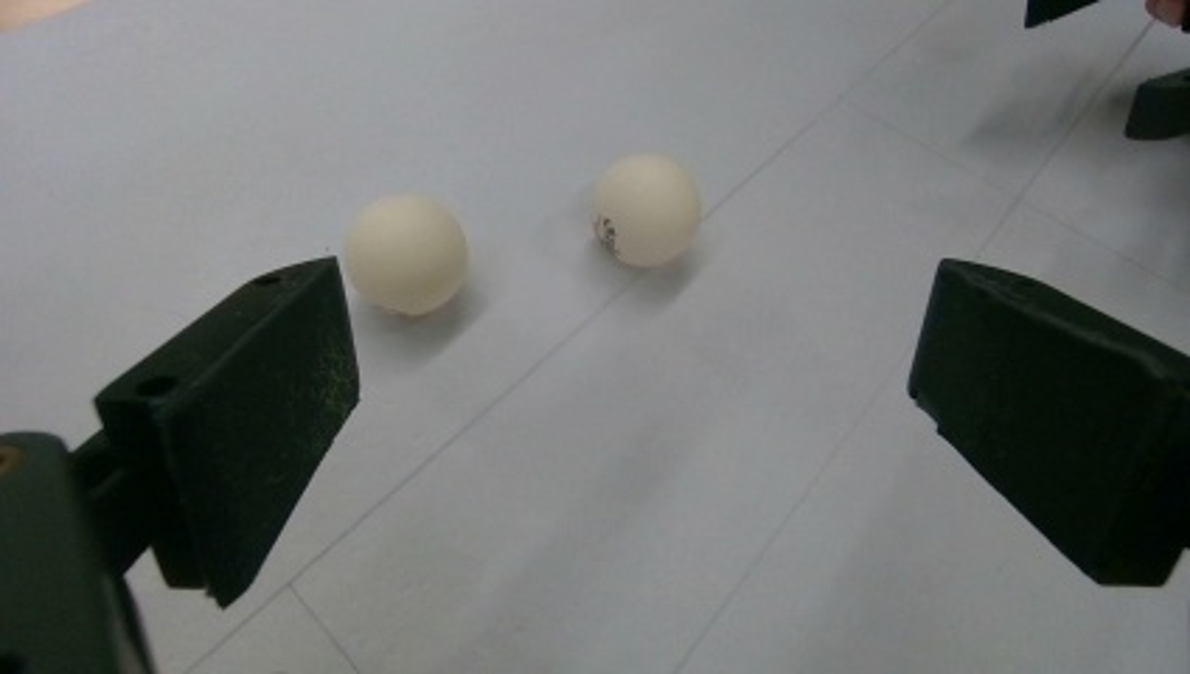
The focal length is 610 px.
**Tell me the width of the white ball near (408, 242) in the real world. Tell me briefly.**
Edge to edge, the white ball near (408, 242) spans 37mm.

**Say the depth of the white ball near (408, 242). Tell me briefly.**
In this image, the depth of the white ball near (408, 242) is roughly 188mm.

